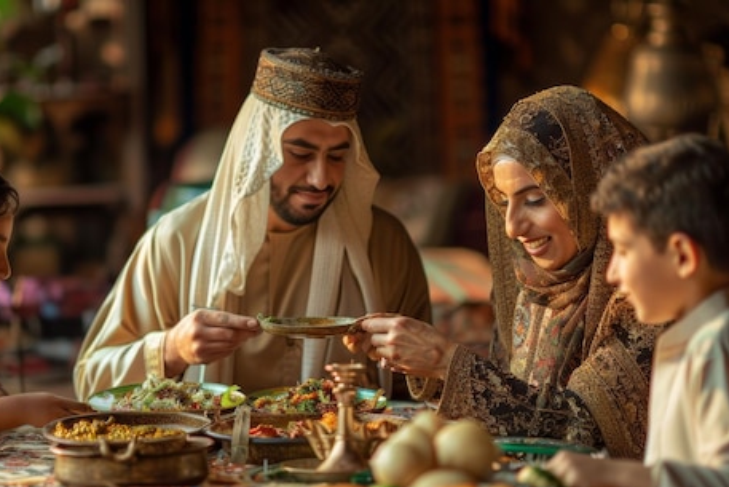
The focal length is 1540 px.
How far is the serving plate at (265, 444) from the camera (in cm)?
304.1
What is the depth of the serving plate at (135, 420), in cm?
320.1
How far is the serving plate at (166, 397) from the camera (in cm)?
360.0
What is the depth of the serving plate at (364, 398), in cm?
363.9
